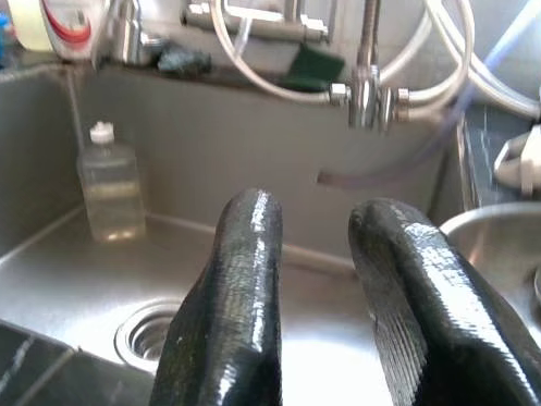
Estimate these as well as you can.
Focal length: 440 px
Q1. Estimate how far from the lens the spot at x=525, y=222 is.
A1. Around 0.222m.

Q2. What's the distance between the spot at x=525, y=222 and the spot at x=70, y=371?
A2. About 0.221m.

Q3. What depth does the camera see the spot at x=480, y=246 at?
A3. I'd say 0.214m.

Q4. Which one is more distant from the lens: the spot at x=382, y=344 or the spot at x=70, y=371?
A4. It's the spot at x=70, y=371.

Q5. What is the distance between the spot at x=135, y=310 and the spot at x=382, y=344, measured point to point?
A5. Best guess: 0.501m.

